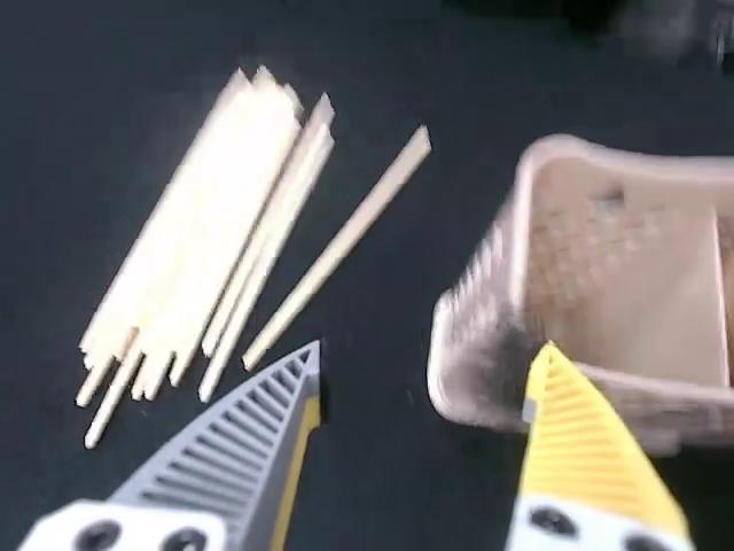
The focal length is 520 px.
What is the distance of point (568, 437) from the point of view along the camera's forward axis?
9.7 cm

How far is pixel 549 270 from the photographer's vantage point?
0.749 ft

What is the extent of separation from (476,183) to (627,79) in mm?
150

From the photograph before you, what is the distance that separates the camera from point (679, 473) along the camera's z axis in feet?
0.922

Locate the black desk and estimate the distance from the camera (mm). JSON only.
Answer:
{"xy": [379, 69], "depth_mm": 375}

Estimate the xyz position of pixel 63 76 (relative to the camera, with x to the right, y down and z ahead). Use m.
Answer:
(-0.202, -0.134, 0.363)

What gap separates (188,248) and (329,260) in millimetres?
86

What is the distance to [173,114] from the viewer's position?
35.4 centimetres

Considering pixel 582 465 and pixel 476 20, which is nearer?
pixel 582 465

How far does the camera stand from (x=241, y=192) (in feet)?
1.083

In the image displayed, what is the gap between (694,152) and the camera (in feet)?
1.195

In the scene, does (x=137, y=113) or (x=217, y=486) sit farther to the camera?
(x=137, y=113)

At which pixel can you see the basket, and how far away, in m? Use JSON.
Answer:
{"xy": [596, 230], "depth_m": 0.197}

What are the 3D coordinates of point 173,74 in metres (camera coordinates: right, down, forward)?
(-0.126, -0.136, 0.366)

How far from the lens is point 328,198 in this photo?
13.14 inches

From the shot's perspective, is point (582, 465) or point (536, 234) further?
point (536, 234)

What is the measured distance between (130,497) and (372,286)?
23.5cm

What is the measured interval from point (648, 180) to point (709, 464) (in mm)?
205

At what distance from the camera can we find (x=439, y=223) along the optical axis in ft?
1.082
